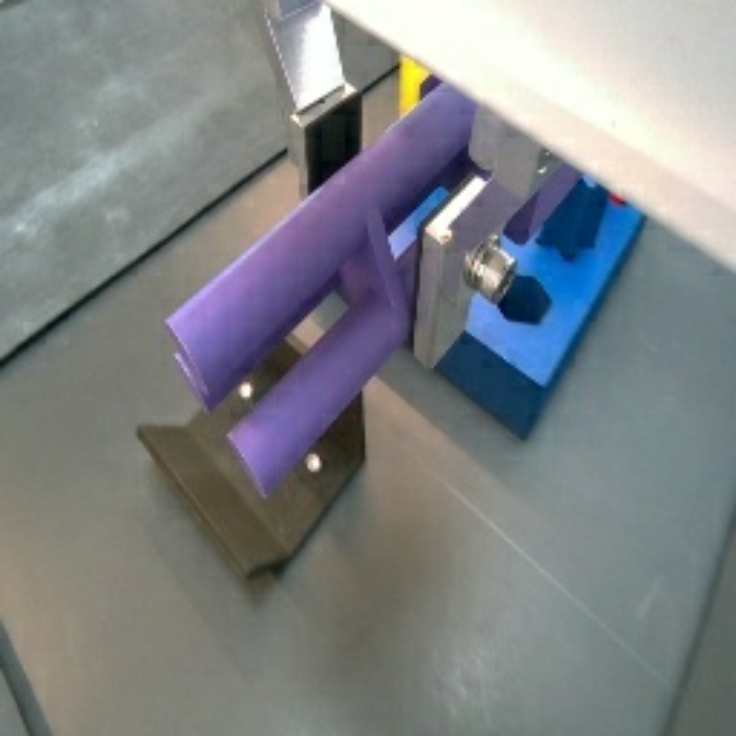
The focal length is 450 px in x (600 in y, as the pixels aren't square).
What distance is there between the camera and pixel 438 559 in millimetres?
291

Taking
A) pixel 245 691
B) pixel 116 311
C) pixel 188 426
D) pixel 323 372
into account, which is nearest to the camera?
pixel 323 372

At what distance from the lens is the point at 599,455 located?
321mm

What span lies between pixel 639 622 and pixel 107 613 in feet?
1.08

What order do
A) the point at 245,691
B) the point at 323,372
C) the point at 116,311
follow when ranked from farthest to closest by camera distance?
the point at 116,311 → the point at 245,691 → the point at 323,372

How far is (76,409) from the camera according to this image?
14.38 inches

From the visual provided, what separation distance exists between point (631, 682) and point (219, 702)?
234 mm

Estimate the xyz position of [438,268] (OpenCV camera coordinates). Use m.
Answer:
(0.019, -0.018, 0.106)

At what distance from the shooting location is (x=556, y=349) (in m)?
0.31

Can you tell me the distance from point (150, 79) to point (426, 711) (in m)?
0.50

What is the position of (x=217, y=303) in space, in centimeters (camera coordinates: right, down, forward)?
(-3.2, -1.1, 10.1)

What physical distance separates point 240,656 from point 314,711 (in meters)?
0.05

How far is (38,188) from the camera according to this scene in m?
0.41

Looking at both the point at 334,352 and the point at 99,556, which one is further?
the point at 99,556

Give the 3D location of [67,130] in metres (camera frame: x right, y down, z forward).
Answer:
(-0.280, -0.171, 0.425)

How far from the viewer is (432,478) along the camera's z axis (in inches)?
12.57

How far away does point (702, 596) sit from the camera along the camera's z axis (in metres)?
0.27

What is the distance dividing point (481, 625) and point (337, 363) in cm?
21.3

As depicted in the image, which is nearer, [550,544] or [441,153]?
[441,153]

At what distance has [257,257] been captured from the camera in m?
0.10

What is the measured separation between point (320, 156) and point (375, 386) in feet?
0.78

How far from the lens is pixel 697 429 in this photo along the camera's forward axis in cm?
32.7

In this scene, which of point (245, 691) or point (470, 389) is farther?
point (470, 389)
